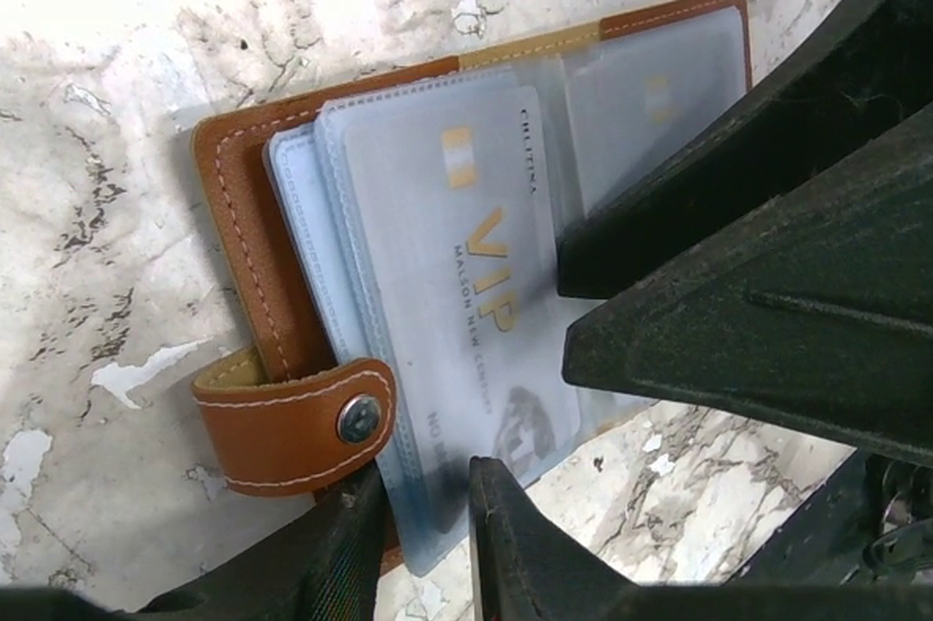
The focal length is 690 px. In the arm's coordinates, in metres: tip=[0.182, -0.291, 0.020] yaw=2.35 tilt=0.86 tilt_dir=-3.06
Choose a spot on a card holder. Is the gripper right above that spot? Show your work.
Card holder: at (275, 394)
Going straight down, the gripper lands at: (427, 471)
Offset right in the picture ≈ -0.036 m
Offset up in the picture ≈ 0.025 m
Picture right, in the arm's axes = (cos(yaw), sin(yaw)) = (cos(2.35), sin(2.35)) = (-0.703, 0.711)
Picture up, in the arm's axes = (-sin(yaw), cos(yaw)) = (-0.711, -0.703)
Move = offset right × picture right + offset up × picture up = -0.036 × (-0.703, 0.711) + 0.025 × (-0.711, -0.703) = (0.008, -0.043) m
Goal = tip + move = (0.182, -0.291) + (0.008, -0.043) = (0.190, -0.334) m
Length of the move = √(0.008² + (-0.043)²) = 0.044 m
Lined up (within 0.02 m)? 0.044 ≥ 0.02, so no
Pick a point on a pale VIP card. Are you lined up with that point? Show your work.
Pale VIP card: at (446, 161)
Going straight down, the gripper lands at: (427, 471)
Offset right in the picture ≈ 0.006 m
Offset up in the picture ≈ 0.064 m
Picture right, in the arm's axes = (cos(yaw), sin(yaw)) = (cos(2.35), sin(2.35)) = (-0.703, 0.711)
Picture up, in the arm's axes = (-sin(yaw), cos(yaw)) = (-0.711, -0.703)
Move = offset right × picture right + offset up × picture up = 0.006 × (-0.703, 0.711) + 0.064 × (-0.711, -0.703) = (-0.050, -0.041) m
Goal = tip + move = (0.182, -0.291) + (-0.050, -0.041) = (0.132, -0.332) m
Length of the move = √((-0.050)² + (-0.041)²) = 0.065 m
Lined up (within 0.02 m)? 0.065 ≥ 0.02, so no
